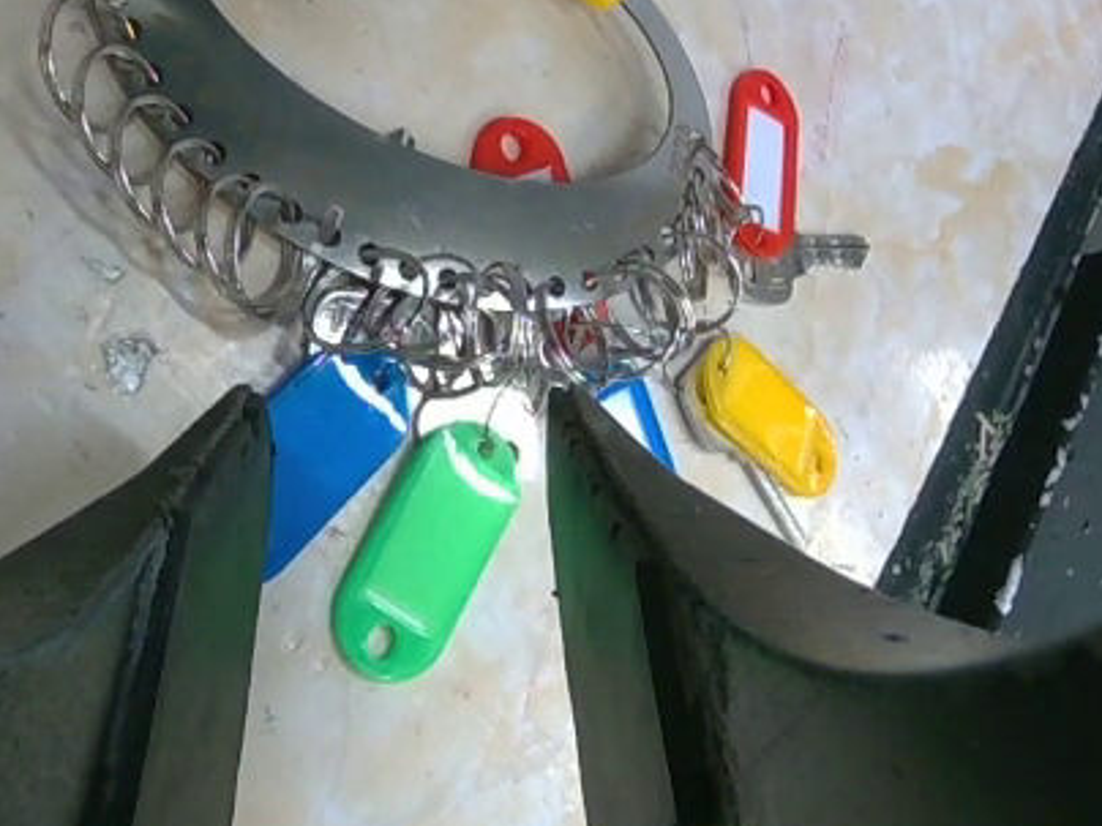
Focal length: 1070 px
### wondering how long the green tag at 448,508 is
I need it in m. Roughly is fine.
0.05 m.

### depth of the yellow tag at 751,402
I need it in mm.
230 mm.

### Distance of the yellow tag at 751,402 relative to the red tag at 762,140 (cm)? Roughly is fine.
7 cm.

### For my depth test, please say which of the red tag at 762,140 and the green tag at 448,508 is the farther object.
The red tag.

